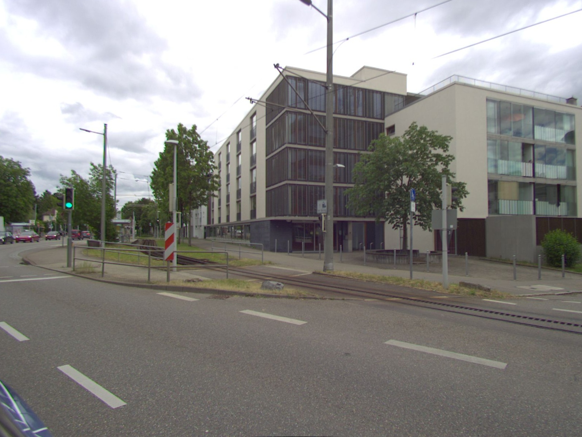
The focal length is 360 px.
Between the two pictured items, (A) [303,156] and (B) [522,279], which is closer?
(B) [522,279]

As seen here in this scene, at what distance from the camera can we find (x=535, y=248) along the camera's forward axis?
722 inches

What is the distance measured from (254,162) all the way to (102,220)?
47.5ft

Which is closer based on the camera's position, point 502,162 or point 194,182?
point 502,162

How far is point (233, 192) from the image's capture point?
4478 centimetres

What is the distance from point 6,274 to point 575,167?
3514cm

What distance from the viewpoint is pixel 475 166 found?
77.7 ft

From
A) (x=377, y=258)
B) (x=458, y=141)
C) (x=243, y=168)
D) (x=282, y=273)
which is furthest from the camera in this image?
(x=243, y=168)

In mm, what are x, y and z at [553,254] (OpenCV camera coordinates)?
(12580, 1645, 17135)

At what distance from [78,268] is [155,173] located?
39.9 meters

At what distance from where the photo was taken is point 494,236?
805 inches

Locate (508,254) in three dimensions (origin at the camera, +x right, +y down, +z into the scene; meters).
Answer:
(11.90, 1.91, 19.66)

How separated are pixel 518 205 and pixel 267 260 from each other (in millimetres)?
18976

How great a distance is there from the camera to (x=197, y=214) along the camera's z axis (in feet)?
234

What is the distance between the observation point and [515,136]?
25.1 meters

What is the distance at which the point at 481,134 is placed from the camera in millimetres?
23988

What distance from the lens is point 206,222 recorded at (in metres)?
64.2

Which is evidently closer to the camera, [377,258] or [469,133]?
[377,258]

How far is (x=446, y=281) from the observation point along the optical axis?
35.5 feet

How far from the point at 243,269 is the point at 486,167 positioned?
18526mm

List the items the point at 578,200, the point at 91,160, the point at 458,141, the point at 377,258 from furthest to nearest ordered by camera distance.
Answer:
the point at 91,160 → the point at 578,200 → the point at 458,141 → the point at 377,258

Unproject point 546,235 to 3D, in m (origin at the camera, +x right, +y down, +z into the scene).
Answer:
(13.38, 0.89, 18.76)

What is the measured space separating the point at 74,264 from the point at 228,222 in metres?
26.4
